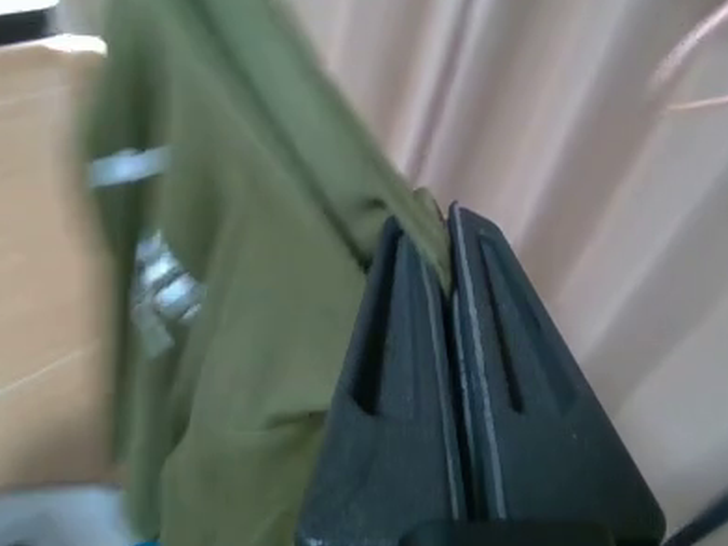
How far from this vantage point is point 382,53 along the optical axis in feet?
3.12

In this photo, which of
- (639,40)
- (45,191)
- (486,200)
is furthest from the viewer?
(45,191)

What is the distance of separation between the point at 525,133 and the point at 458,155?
134 millimetres

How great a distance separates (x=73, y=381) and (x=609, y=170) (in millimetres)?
965

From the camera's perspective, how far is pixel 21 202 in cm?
134.9

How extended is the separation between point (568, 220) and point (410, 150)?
0.960ft

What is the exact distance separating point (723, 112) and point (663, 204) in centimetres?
15.1

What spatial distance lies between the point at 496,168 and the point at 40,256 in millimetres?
936

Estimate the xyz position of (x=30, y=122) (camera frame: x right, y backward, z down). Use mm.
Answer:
(-811, -1504, -369)

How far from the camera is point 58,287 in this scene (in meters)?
1.23

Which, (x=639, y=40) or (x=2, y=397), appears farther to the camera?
(x=2, y=397)

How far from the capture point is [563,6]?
2.453 feet

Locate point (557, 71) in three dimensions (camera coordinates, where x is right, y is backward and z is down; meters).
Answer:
(0.262, -0.801, -0.272)

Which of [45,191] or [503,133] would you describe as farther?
[45,191]

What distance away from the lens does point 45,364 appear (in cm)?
112.5

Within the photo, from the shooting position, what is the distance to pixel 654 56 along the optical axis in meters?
0.72

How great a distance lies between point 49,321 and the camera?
3.871 ft

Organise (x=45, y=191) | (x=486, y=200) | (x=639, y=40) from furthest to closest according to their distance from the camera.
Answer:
(x=45, y=191) > (x=486, y=200) > (x=639, y=40)

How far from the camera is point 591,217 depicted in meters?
0.90

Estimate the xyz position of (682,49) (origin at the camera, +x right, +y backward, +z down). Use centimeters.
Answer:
(37.8, -69.2, -26.5)

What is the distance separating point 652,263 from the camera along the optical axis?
881 millimetres

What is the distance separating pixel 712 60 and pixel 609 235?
291 mm
